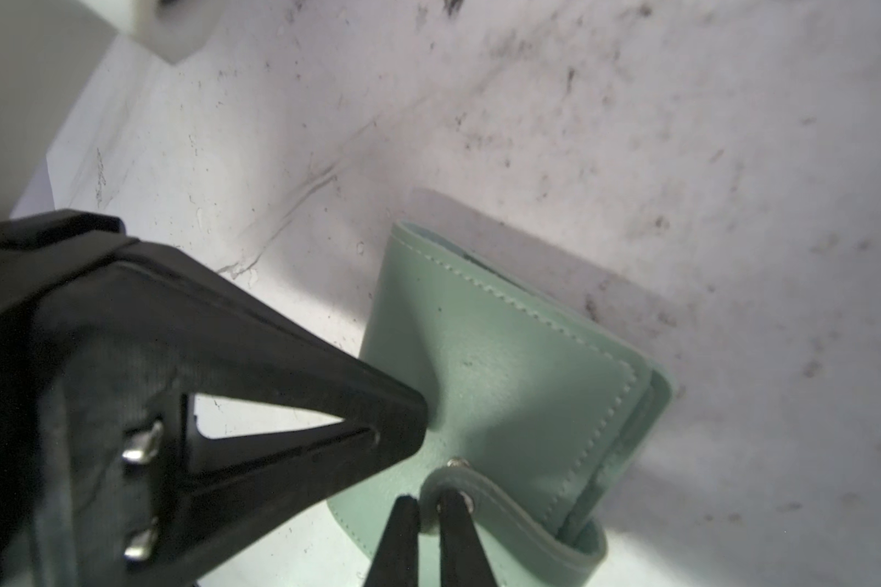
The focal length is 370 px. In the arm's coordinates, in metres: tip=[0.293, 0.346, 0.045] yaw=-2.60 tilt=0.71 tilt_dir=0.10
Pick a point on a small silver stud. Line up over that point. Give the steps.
Small silver stud: at (453, 463)
Spot straight below the gripper: (478, 463)
Error right in the picture ≈ 0.000 m
Error up in the picture ≈ 0.007 m
Picture right, in the arm's axes = (cos(yaw), sin(yaw)) = (cos(-2.60), sin(-2.60)) = (-0.857, -0.516)
Picture up, in the arm's axes = (-sin(yaw), cos(yaw)) = (0.516, -0.857)
Move = error right × picture right + error up × picture up = 0.000 × (-0.857, -0.516) + 0.007 × (0.516, -0.857) = (0.004, -0.006) m
Target = tip + move = (0.293, 0.346) + (0.004, -0.006) = (0.297, 0.340) m
Distance to move = √(0.004² + (-0.006)²) = 0.007 m
Lined up before moving (within 0.02 m)? 0.007 < 0.02, so yes
